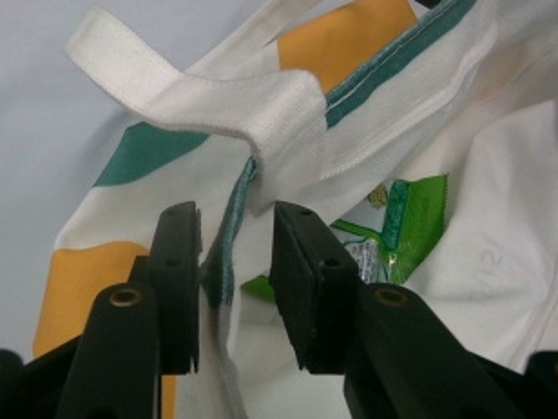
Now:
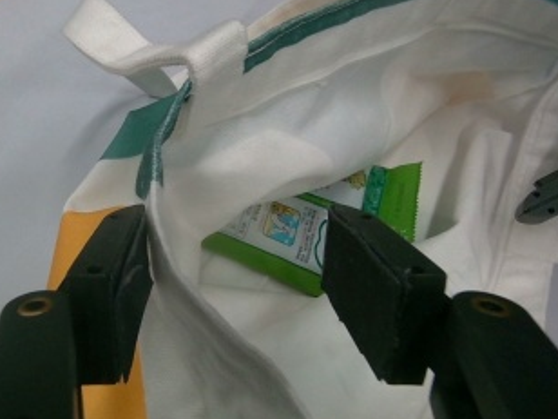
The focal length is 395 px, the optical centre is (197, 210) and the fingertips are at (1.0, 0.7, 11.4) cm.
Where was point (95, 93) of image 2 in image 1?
[89, 103]
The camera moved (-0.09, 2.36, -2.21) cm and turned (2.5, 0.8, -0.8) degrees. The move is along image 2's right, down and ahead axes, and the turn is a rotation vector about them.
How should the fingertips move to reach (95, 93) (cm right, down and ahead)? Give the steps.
Match in image 1: (89, 103)
Lens distortion: small
With the camera's turn undone = (89, 103) rotated by (-2.5, -0.8, 0.8) degrees = (86, 119)
Shift in y = 119 − 93 = 26 px
Pixels from centre = 119 − 210 = -91 px
Depth = (focal length × move down − pixels from centre × move ahead) ÷ shift = (395 × 2.36 − (-91) × (-2.21)) ÷ 26 = (932.2 − 201.11) ÷ 26 = 731.09 ÷ 26 = 28.1 cm
Right of the camera ≈ -7.4 cm
Down from the camera ≈ -8.4 cm
Offset = (right, down, depth) − fingertips = (-7.4, -8.4, 28.1) − (1.0, 0.7, 11.4) = (-8.4, -9.1, 16.7) cm
Between the fingers? no
